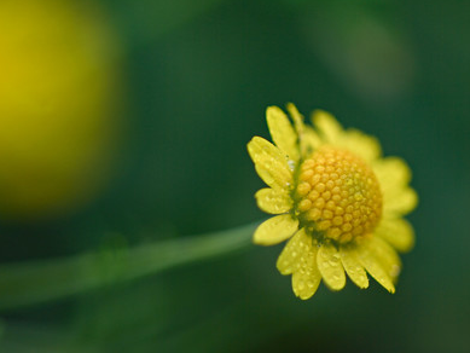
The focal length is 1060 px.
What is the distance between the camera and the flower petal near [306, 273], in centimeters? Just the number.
8.9

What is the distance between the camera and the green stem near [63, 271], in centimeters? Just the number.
11.7

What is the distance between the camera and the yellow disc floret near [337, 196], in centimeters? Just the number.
9.2

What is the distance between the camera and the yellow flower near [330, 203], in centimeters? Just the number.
9.2

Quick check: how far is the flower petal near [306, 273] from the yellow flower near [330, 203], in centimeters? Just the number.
0.7

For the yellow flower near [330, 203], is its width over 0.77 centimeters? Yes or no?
Yes.

